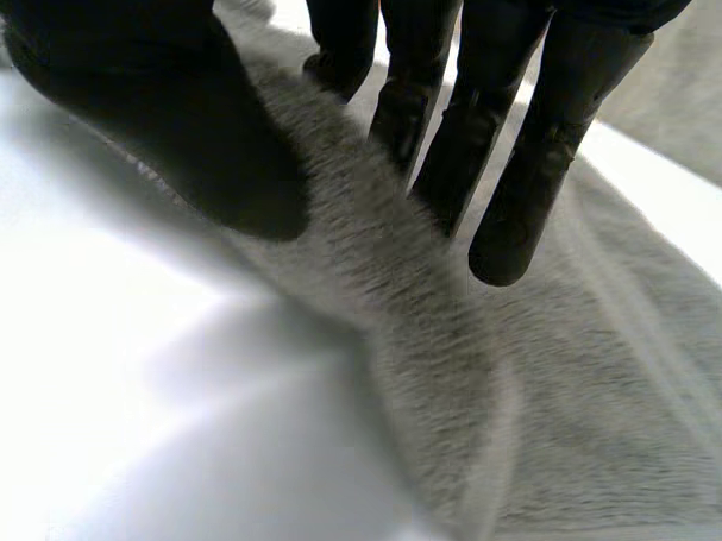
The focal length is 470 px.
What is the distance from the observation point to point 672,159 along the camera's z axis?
55.5 centimetres

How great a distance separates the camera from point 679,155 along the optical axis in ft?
1.802

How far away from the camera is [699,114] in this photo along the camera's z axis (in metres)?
0.528

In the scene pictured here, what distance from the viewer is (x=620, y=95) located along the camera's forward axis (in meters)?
0.575

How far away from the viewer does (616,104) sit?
58.1 cm

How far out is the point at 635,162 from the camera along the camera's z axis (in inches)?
20.61

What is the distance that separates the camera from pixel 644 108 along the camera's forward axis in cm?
56.2
